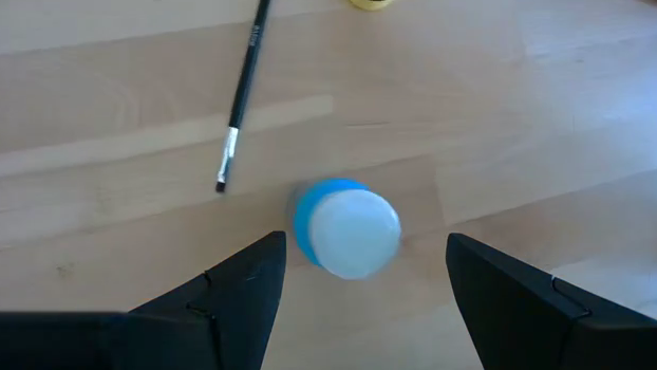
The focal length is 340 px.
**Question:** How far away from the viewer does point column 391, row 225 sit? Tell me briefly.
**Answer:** The camera is separated from point column 391, row 225 by 10.3 cm.

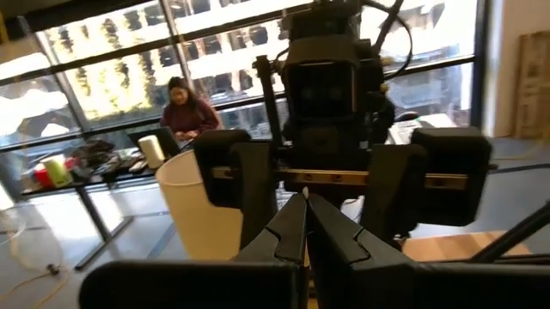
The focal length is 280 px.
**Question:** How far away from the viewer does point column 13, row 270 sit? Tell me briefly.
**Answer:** The camera is separated from point column 13, row 270 by 249.0 cm.

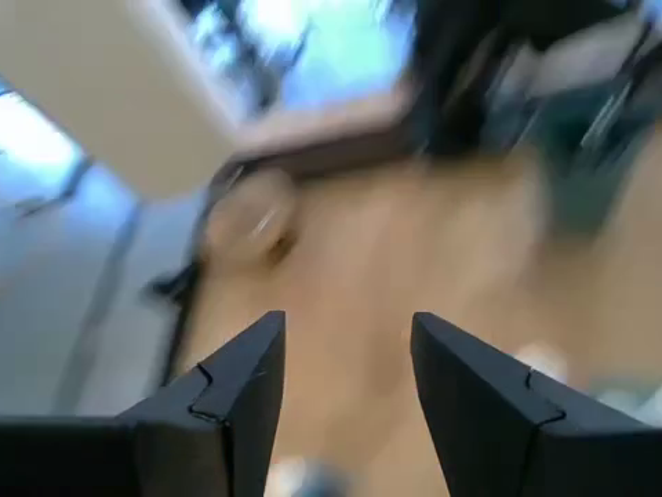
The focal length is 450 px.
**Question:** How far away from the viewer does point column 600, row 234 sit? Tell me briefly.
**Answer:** The camera is separated from point column 600, row 234 by 44.3 cm.

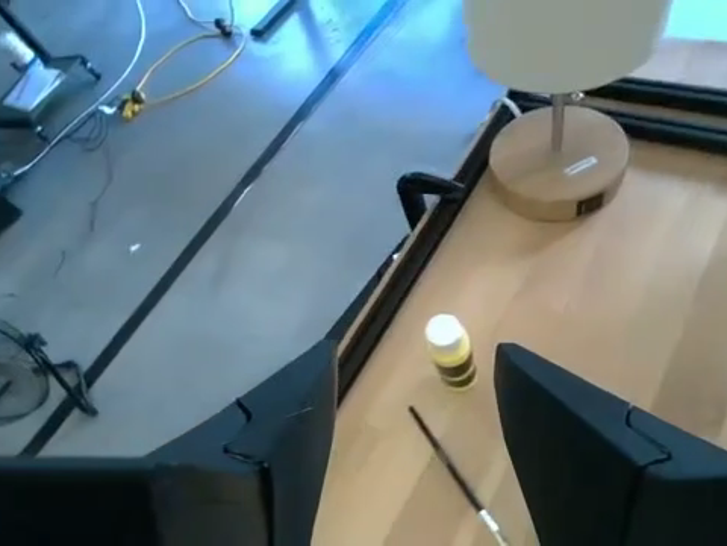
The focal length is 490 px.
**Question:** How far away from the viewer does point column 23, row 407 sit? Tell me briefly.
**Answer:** The camera is separated from point column 23, row 407 by 157.8 cm.

